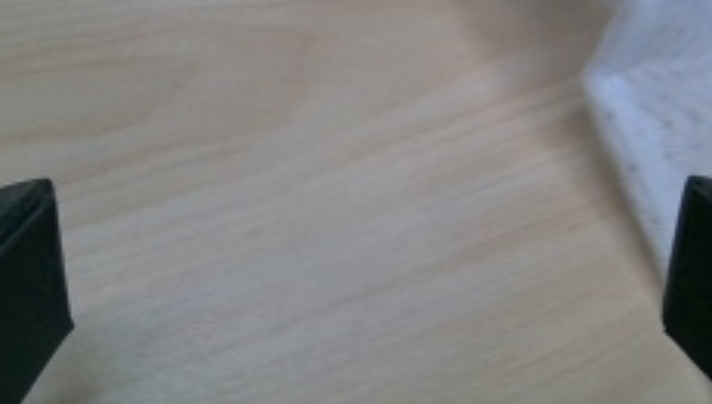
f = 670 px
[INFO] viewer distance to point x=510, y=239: 15.2 centimetres
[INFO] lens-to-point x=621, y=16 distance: 15.0 centimetres
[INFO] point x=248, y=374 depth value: 12.7 centimetres
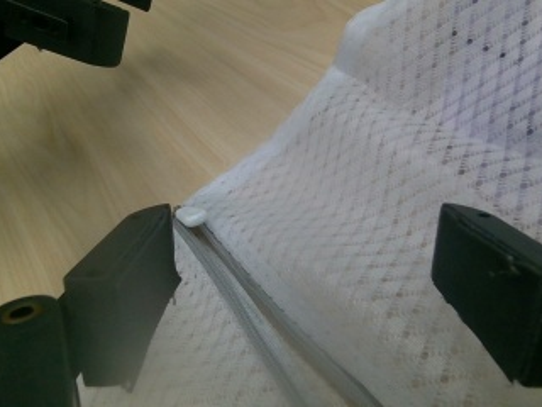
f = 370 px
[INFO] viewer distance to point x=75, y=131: 25.8 centimetres
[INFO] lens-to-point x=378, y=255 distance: 13.6 centimetres
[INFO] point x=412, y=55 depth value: 15.5 centimetres
